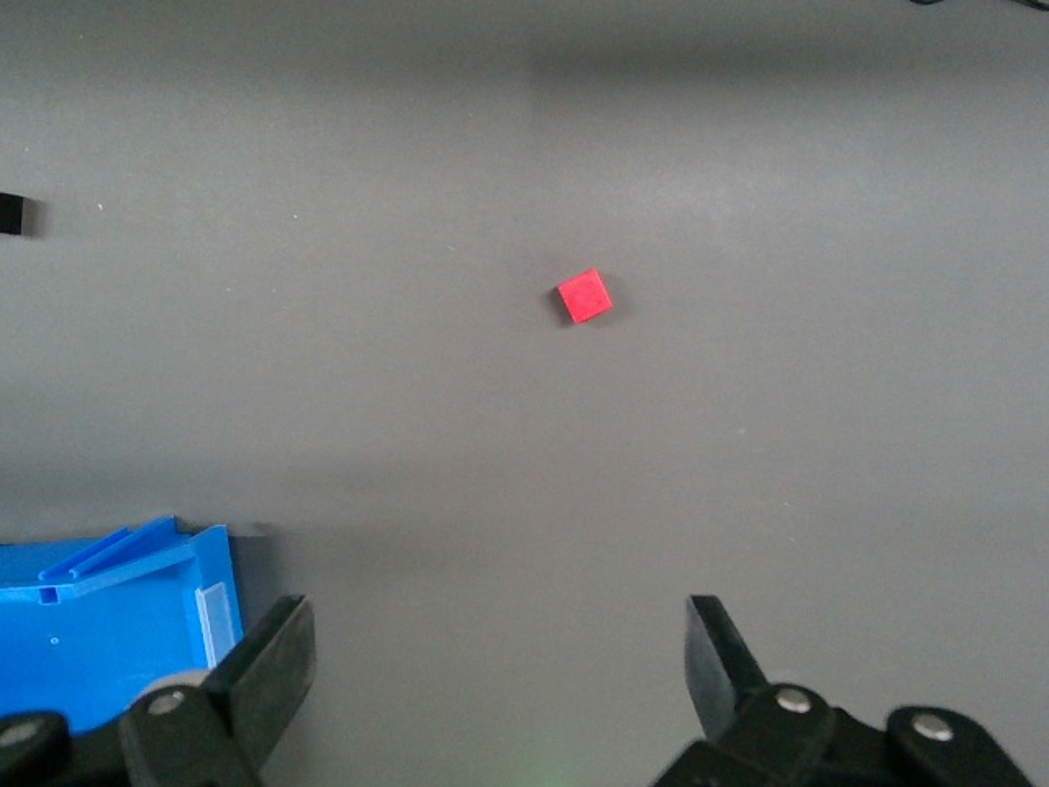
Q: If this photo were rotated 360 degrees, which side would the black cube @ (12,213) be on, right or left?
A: left
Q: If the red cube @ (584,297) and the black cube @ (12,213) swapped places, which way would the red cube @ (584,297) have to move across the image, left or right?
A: left
